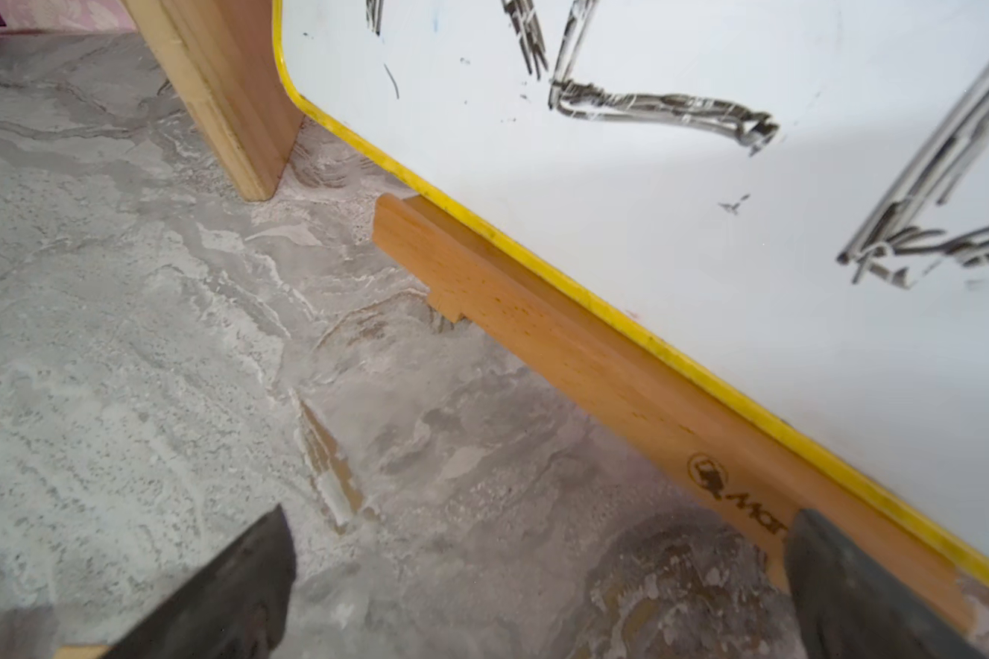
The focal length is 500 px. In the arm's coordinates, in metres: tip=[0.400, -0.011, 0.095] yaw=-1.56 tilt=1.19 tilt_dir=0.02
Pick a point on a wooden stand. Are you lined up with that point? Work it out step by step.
Wooden stand: at (707, 447)
Going straight down, the gripper lands at: (535, 615)
Gap right in the image ≈ 0.043 m
Gap up in the image ≈ 0.026 m
Image right, in the arm's axes = (cos(yaw), sin(yaw)) = (cos(-1.56), sin(-1.56)) = (0.011, -1.000)
Image up, in the arm's axes = (-sin(yaw), cos(yaw)) = (1.000, 0.011)
Move = gap right · image right + gap up · image up = 0.043 · (0.011, -1.000) + 0.026 · (1.000, 0.011) = (0.026, -0.043) m
New position = tip + move = (0.400, -0.011) + (0.026, -0.043) = (0.426, -0.054) m
Distance to move = √(0.026² + (-0.043)²) = 0.050 m
Lined up (within 0.02 m)? 0.050 ≥ 0.02, so no
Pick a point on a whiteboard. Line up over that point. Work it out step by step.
Whiteboard: at (832, 78)
Going straight down, the gripper lands at: (535, 615)
Gap right in the image ≈ 0.065 m
Gap up in the image ≈ 0.076 m
Image right, in the arm's axes = (cos(yaw), sin(yaw)) = (cos(-1.56), sin(-1.56)) = (0.011, -1.000)
Image up, in the arm's axes = (-sin(yaw), cos(yaw)) = (1.000, 0.011)
Move = gap right · image right + gap up · image up = 0.065 · (0.011, -1.000) + 0.076 · (1.000, 0.011) = (0.077, -0.064) m
New position = tip + move = (0.400, -0.011) + (0.077, -0.064) = (0.477, -0.075) m
Distance to move = √(0.077² + (-0.064)²) = 0.100 m
Lined up before moving (within 0.02 m)? 0.100 ≥ 0.02, so no
